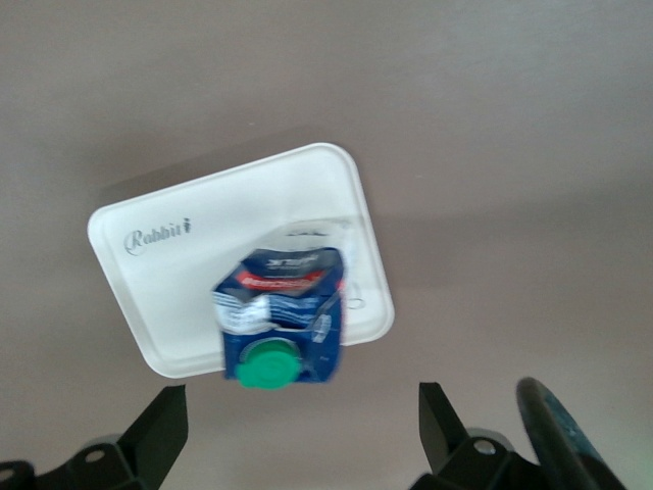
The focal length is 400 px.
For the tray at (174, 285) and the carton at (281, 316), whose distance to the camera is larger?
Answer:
tray
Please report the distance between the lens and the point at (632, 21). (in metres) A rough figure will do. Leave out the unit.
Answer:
0.33
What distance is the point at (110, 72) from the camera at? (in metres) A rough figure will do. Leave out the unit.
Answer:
0.39
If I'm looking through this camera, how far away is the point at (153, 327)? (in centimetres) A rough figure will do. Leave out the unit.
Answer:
46
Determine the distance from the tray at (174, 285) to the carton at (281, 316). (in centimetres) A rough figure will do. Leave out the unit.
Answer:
24
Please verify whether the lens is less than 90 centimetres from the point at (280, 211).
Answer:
Yes.
